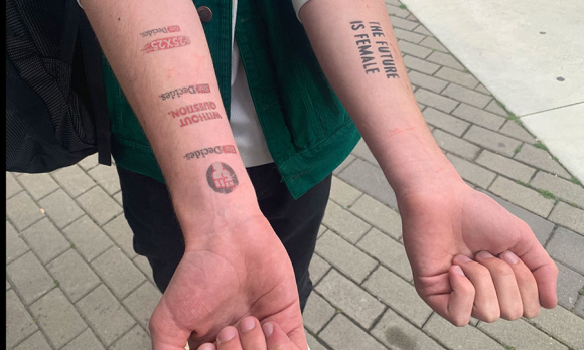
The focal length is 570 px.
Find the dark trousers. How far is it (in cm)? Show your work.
Position in the image: (272, 205)
Endpoints: (127, 219), (320, 221)
Size in the image = √((320 − 127)² + (221 − 219)²) = 193 px
Actual size ≈ 36.0 cm
Depth = focal length × actual size ÷ size in the image = 570 × 36.0 ÷ 193 = 106.3 cm
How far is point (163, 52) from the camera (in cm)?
77.7
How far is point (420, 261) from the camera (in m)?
0.873
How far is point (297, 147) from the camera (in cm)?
96.5
